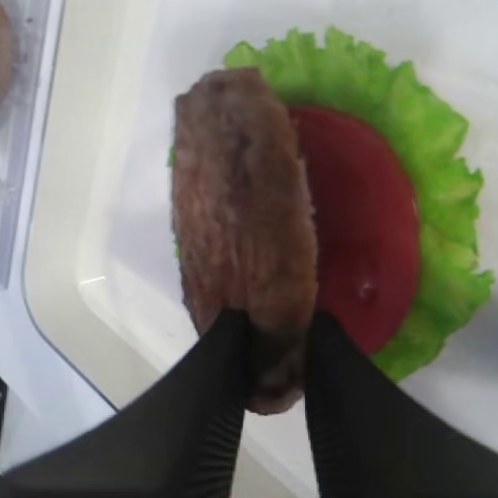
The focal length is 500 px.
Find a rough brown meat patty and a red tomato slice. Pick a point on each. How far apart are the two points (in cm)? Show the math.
Rough brown meat patty: at (244, 228), depth ≈ 10.6 cm
Red tomato slice: at (357, 228), depth ≈ 14.0 cm
Gap in the image plane ≈ 2.9 cm
Depth gap = 14.0 − 10.6 = 3.4 cm
Distance = √(gap in the image plane² + depth gap²) = √(2.9² + 3.4²) = 4.5 cm
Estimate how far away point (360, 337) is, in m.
0.146
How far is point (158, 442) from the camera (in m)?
0.065
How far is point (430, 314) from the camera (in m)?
0.141
